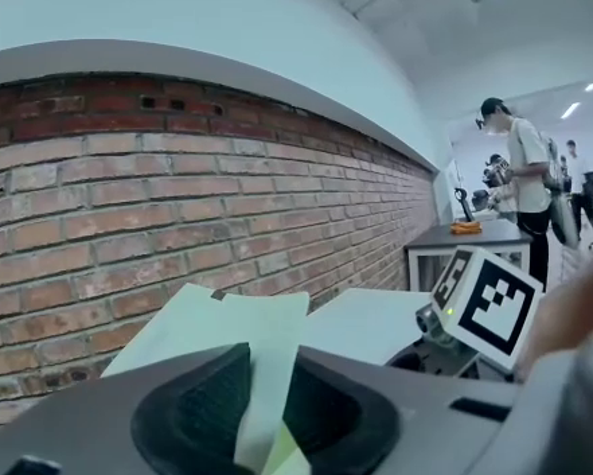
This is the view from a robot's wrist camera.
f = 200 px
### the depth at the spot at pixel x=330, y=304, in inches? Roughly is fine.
About 25 inches from the camera.

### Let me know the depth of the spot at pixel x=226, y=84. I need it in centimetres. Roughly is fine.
About 48 centimetres.

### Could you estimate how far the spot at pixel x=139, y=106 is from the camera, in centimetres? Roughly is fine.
Roughly 36 centimetres from the viewpoint.

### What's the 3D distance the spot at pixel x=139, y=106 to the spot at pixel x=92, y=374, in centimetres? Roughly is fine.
My estimate is 62 centimetres.

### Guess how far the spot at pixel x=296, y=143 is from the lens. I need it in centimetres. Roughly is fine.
Looks like 72 centimetres.

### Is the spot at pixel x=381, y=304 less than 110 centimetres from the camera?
Yes.

